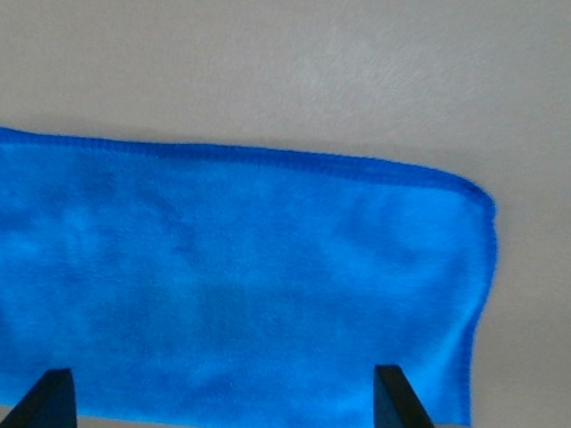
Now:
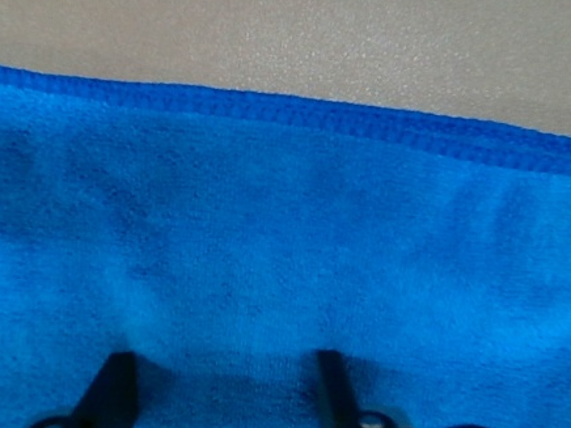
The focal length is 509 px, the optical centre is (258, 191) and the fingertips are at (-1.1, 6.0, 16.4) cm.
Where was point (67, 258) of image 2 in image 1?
[136, 244]
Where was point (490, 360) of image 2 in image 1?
[382, 295]
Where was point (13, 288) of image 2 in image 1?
[106, 262]
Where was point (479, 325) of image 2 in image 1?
[374, 274]
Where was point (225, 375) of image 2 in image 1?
[229, 308]
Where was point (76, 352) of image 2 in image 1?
[141, 298]
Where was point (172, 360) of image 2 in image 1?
[198, 300]
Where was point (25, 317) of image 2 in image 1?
[113, 278]
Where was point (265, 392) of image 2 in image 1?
[252, 317]
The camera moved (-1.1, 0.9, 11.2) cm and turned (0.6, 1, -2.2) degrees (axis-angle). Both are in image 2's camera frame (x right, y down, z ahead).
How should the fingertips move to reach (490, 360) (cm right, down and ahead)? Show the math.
Same point in image 1: (382, 295)
Lens distortion: small
With the camera's turn undone = (382, 295) rotated by (-0.6, -1, 2.2) degrees = (369, 305)
Disparity in x = 369 - 490 = -121 px
Pixels from centre = 369 - 258 = 111 px
Depth = (focal length * move right - pixels from centre * move ahead) / disparity = (509 * (-1.1) - 111 * 11.2) / (-121) = (-559.9 - 1243.2) / (-121) = -1803.1 / (-121) = 14.9 cm
Right of the camera = (x - centre x) * depth / focal length = (490 - 258) * 14.9 / 509 = 6.8 cm
Down from the camera = (y - centre y) * depth / focal length = (360 - 191) * 14.9 / 509 = 4.9 cm
Offset = (right, down, depth) - fingertips = (6.8, 4.9, 14.9) - (-1.1, 6.0, 16.4) = (7.9, -1.1, -1.5) cm
Would closing now pinch that exact spot? no
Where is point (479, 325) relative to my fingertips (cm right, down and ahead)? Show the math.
Same point in image 1: (374, 274)
Lens distortion: small
With the camera's turn undone = (374, 274) rotated by (-0.6, -1, 2.2) degrees = (362, 283)
Disparity in x = 362 - 479 = -117 px
Pixels from centre = 362 - 258 = 104 px
Depth = (focal length * move right - pixels from centre * move ahead) / disparity = (509 * (-1.1) - 104 * 11.2) / (-117) = (-559.9 - 1164.8) / (-117) = -1724.7 / (-117) = 14.7 cm
Right of the camera = (x - centre x) * depth / focal length = (479 - 258) * 14.7 / 509 = 6.4 cm
Down from the camera = (y - centre y) * depth / focal length = (325 - 191) * 14.7 / 509 = 3.9 cm
Offset = (right, down, depth) - fingertips = (6.4, 3.9, 14.7) - (-1.1, 6.0, 16.4) = (7.5, -2.1, -1.7) cm
Would closing now pinch that exact spot? no
